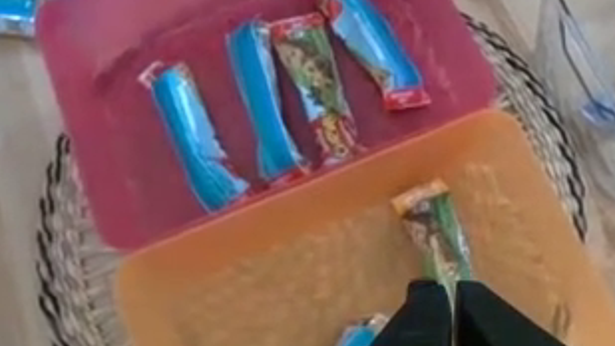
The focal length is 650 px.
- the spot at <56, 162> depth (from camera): 48.7 centimeters
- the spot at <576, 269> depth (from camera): 36.7 centimeters
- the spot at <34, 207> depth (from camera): 48.0 centimeters
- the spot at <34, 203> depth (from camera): 48.1 centimeters
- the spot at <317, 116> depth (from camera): 43.8 centimeters
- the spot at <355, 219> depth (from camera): 43.9 centimeters
